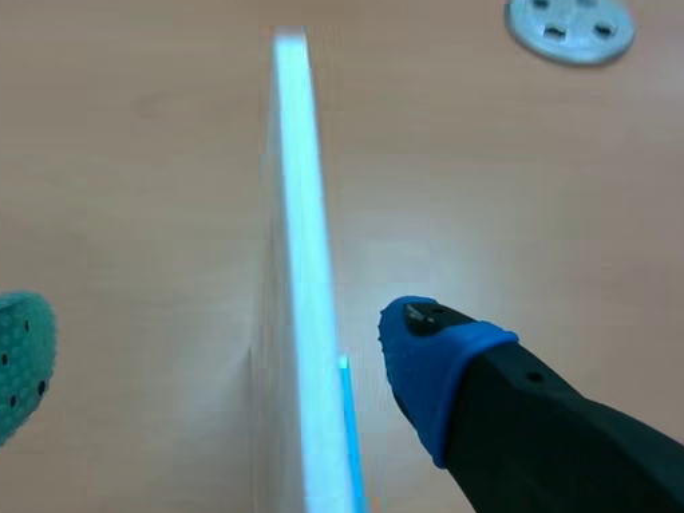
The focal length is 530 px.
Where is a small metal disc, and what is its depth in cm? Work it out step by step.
Pixel: (569, 19)
Edges: (506, 24), (633, 24)
Size in pixels = 633 - 506 = 127 px
True size ≈ 8.7 cm
Depth = focal length × true size / size in pixels = 530 × 8.7 / 127 = 36.3 cm
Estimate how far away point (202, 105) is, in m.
0.300
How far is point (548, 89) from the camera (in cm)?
32.4
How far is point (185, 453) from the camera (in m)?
0.215
